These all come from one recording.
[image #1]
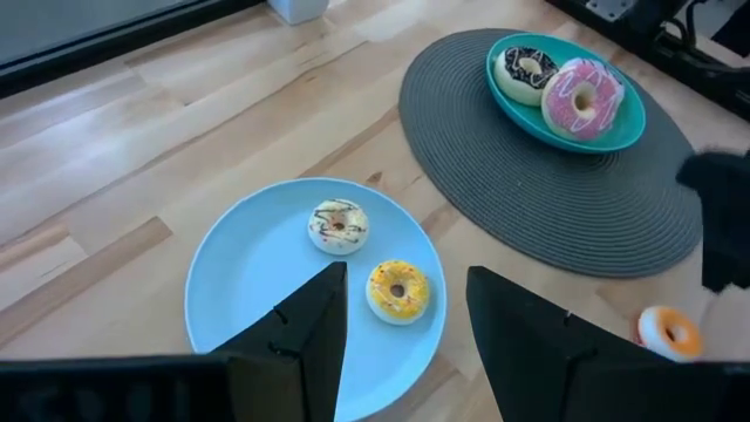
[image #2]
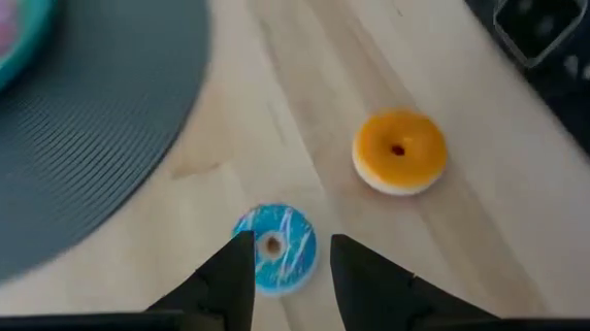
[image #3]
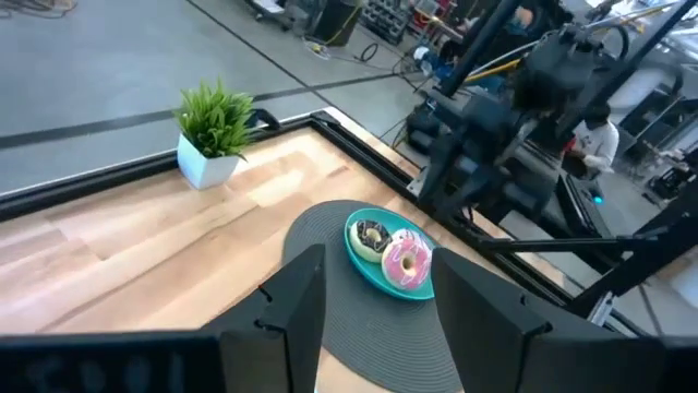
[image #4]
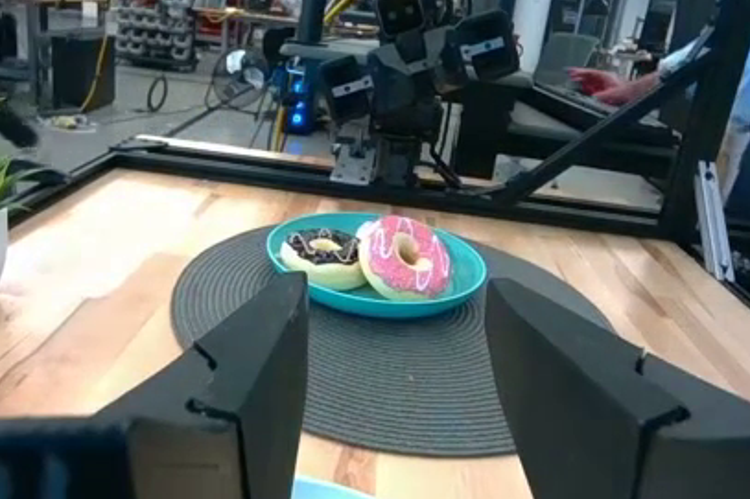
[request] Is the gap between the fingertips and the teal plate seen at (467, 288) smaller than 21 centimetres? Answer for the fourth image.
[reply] No
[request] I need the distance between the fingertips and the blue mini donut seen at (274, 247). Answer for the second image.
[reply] 8.9 centimetres
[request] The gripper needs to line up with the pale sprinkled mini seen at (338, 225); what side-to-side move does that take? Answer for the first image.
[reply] 4.3 centimetres to the left
